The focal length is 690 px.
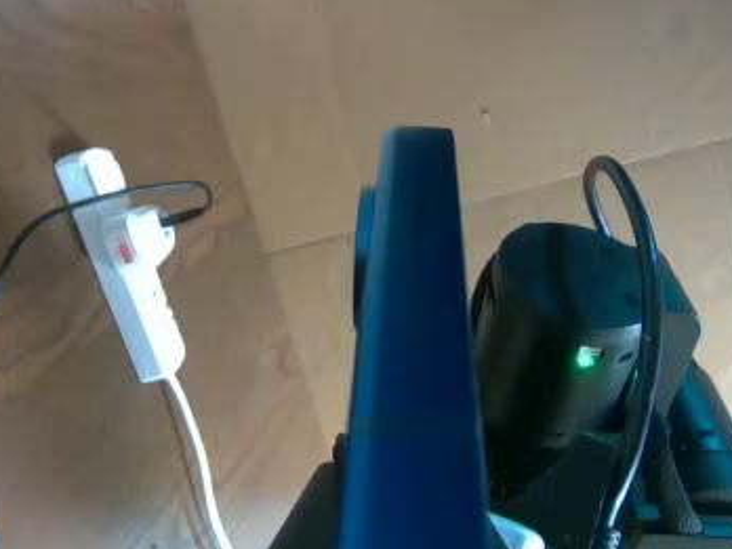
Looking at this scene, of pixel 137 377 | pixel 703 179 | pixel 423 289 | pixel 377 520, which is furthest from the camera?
pixel 703 179

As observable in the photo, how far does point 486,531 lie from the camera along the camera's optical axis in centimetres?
6.7

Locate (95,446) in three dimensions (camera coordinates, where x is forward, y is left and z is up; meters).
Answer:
(0.528, 0.204, -0.130)

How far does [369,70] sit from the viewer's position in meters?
0.903

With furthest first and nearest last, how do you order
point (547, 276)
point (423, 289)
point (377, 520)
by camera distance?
point (547, 276), point (423, 289), point (377, 520)

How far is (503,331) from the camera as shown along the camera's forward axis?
22.3cm

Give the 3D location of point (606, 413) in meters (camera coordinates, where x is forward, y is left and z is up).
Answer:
(0.233, -0.083, -0.048)

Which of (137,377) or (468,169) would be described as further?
(468,169)

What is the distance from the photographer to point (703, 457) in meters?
0.266

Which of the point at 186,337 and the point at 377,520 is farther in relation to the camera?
the point at 186,337

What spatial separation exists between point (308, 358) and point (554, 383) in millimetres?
857

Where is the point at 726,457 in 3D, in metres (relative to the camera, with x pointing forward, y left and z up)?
(0.267, -0.144, -0.073)

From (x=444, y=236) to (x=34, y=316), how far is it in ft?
1.516

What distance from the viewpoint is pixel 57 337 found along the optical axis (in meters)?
0.513

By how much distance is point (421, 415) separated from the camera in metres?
0.077

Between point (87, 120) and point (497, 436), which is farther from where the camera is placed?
point (87, 120)

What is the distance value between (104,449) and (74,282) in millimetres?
131

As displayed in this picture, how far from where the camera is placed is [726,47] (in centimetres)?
82.6

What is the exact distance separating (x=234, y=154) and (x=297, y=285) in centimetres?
21.0

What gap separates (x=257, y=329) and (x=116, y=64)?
0.375 m

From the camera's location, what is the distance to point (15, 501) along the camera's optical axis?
43.7 cm

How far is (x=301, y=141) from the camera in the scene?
950mm

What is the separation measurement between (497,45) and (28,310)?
0.640 metres
